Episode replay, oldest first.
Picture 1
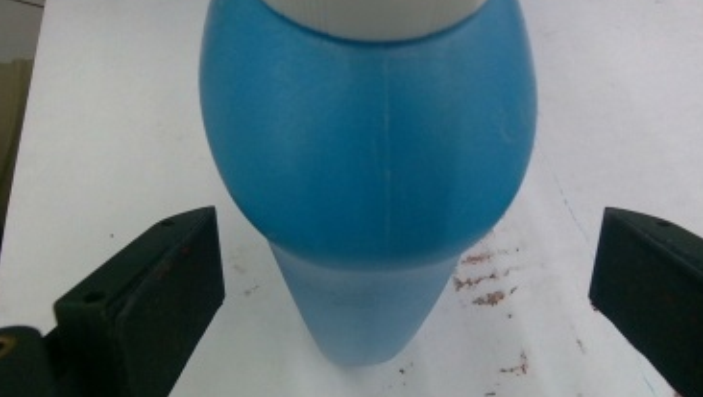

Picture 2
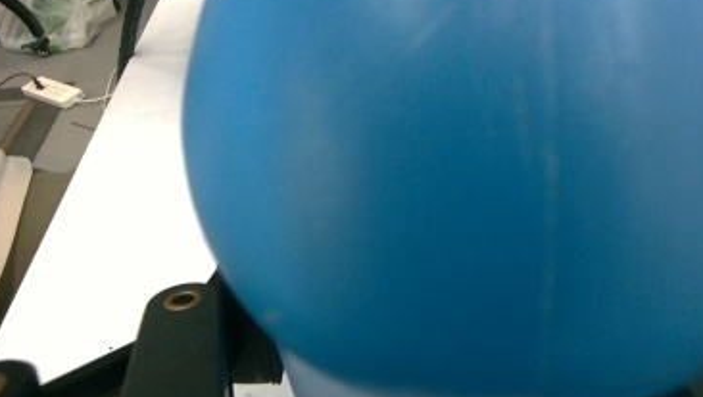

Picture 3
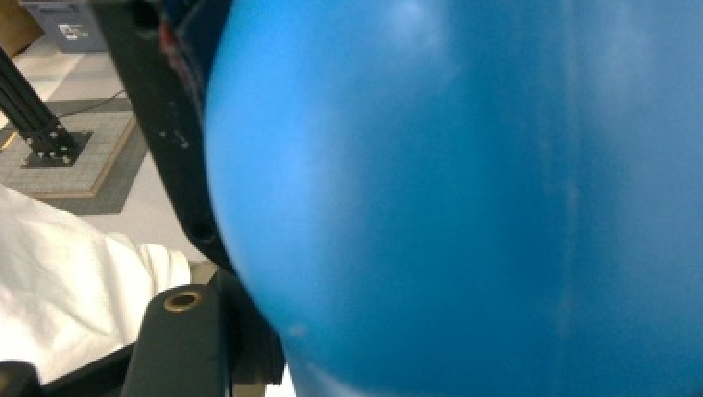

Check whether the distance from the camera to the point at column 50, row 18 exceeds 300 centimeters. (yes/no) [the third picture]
No.
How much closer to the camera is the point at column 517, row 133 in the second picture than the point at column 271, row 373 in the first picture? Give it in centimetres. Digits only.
14.4
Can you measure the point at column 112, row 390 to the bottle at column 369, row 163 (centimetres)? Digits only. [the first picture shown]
5.1
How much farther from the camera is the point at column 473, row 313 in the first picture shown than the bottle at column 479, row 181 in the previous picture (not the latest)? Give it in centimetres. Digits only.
15.4
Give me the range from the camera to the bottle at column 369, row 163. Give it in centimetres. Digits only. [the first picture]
5.0
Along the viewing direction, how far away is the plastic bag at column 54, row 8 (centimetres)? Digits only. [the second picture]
171.8
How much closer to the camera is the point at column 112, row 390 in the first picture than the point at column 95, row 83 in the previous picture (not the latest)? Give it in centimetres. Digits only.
149.2
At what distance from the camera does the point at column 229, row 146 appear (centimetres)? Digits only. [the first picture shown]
5.5
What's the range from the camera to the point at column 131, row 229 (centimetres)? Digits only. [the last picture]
122.3
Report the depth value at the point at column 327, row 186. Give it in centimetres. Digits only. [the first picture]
5.1
